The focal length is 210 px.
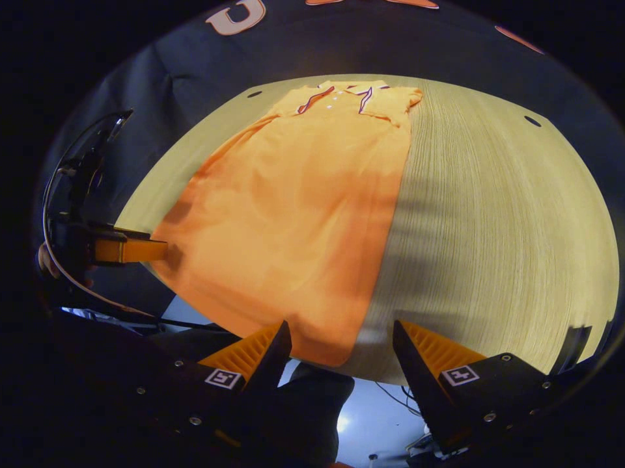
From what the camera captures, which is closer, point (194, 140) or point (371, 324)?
point (371, 324)

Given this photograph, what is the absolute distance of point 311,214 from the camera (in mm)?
213

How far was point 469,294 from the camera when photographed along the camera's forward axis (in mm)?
135

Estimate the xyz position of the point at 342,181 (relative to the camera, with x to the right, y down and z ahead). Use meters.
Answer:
(0.033, -0.067, 0.225)

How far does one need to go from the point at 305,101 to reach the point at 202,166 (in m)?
0.264

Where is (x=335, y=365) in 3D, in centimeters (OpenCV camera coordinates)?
(1.5, 12.1, 13.9)

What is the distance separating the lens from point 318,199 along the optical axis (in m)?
0.221

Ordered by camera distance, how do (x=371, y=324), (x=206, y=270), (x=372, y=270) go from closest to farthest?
(x=371, y=324) < (x=372, y=270) < (x=206, y=270)

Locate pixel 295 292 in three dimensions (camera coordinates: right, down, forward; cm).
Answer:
(-1.6, 5.8, 17.7)

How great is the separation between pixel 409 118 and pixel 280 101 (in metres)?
0.306

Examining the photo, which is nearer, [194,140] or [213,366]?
[213,366]

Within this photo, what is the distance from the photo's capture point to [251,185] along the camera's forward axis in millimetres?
256

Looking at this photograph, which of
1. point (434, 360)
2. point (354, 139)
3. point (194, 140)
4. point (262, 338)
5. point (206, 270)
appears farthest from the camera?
point (194, 140)

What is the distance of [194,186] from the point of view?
290mm

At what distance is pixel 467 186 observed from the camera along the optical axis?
0.184 meters

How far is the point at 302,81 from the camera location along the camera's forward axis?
51.1 cm

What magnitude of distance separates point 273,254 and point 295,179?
0.347 feet

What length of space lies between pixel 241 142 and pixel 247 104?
12.67 inches

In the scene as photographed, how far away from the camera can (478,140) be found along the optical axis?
217 millimetres

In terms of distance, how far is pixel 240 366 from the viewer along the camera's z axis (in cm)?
8.3

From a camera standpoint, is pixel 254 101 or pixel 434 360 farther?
pixel 254 101

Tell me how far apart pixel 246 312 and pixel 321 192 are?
160 mm

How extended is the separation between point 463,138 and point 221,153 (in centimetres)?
38.7
